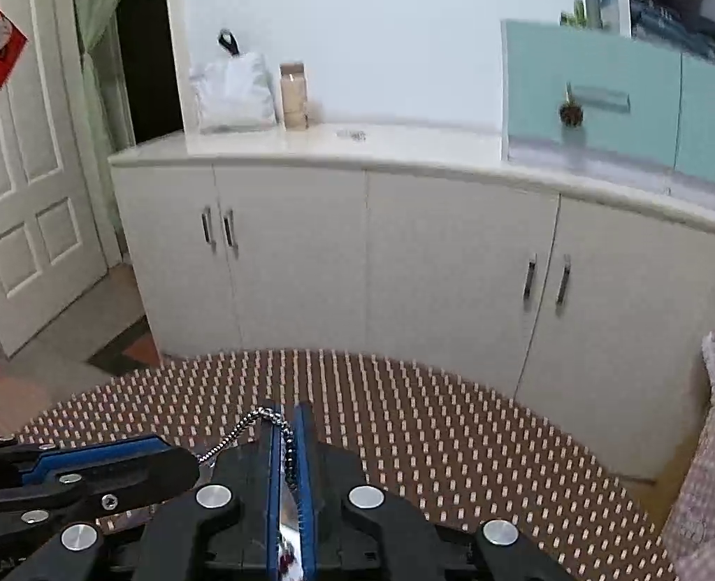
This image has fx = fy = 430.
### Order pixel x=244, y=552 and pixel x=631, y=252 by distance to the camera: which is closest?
pixel x=244, y=552

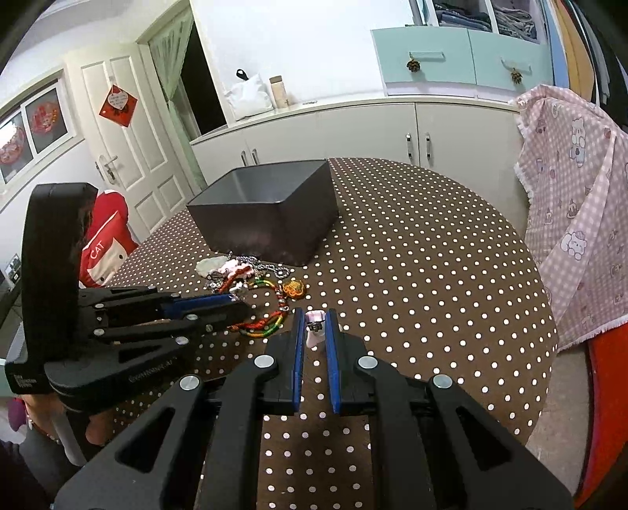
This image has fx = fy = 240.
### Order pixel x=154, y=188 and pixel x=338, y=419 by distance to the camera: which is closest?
pixel x=338, y=419

